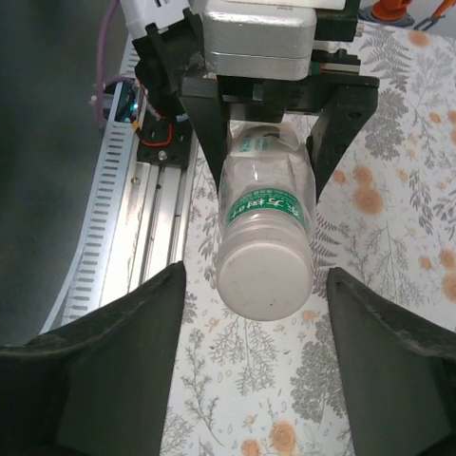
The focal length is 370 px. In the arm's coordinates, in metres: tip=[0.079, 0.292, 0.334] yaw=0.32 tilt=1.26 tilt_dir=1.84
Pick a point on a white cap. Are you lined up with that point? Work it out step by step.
White cap: at (263, 261)
Going straight down, the gripper lands at: (255, 274)
Gap right in the picture ~ 0.002 m
Gap up in the picture ~ 0.003 m
Picture right, in the arm's axes = (cos(yaw), sin(yaw)) = (cos(0.32), sin(0.32)) = (0.949, 0.315)
Picture up, in the arm's axes = (-sin(yaw), cos(yaw)) = (-0.315, 0.949)
Move = gap right * picture right + gap up * picture up = 0.002 * (0.949, 0.315) + 0.003 * (-0.315, 0.949) = (0.001, 0.003) m
Target = tip + move = (0.079, 0.292) + (0.001, 0.003) = (0.080, 0.295) m
Distance to move = sqrt(0.001**2 + 0.003**2) = 0.003 m
Lined up (within 0.02 m)? 0.003 < 0.02, so yes
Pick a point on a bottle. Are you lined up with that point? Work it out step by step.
Bottle: at (268, 180)
Going straight down, the gripper lands at: (255, 274)
Gap right in the picture ~ 0.009 m
Gap up in the picture ~ 0.057 m
Picture right, in the arm's axes = (cos(yaw), sin(yaw)) = (cos(0.32), sin(0.32)) = (0.949, 0.315)
Picture up, in the arm's axes = (-sin(yaw), cos(yaw)) = (-0.315, 0.949)
Move = gap right * picture right + gap up * picture up = 0.009 * (0.949, 0.315) + 0.057 * (-0.315, 0.949) = (-0.009, 0.057) m
Target = tip + move = (0.079, 0.292) + (-0.009, 0.057) = (0.070, 0.349) m
Distance to move = sqrt((-0.009)**2 + 0.057**2) = 0.058 m
Lined up (within 0.02 m)? 0.058 >= 0.02, so no
